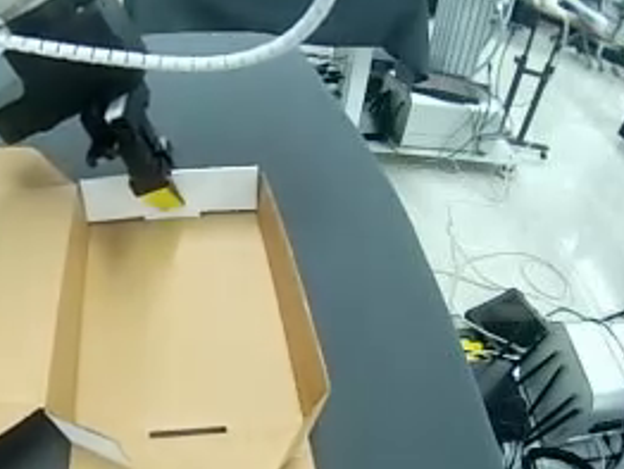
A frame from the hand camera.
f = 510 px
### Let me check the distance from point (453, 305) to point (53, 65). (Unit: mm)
1335

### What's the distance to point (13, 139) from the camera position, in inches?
11.3

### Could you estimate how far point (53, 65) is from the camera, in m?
0.265

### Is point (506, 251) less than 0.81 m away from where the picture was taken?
No

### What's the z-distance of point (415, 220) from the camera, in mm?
1680

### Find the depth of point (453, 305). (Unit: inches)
56.5

